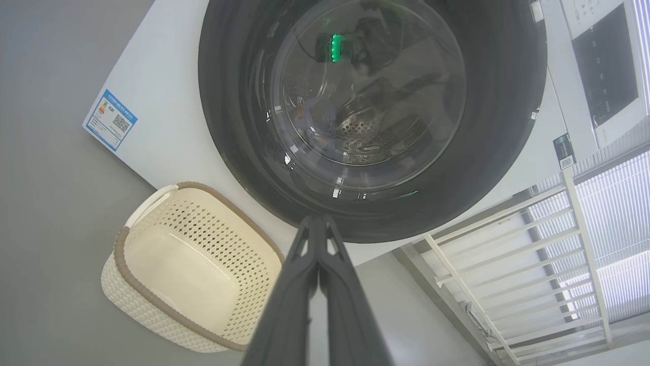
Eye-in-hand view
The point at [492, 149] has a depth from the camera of 35 cm.
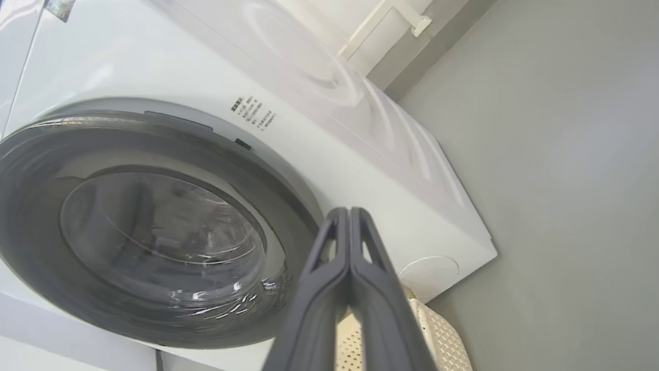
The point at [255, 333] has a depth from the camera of 61 cm.
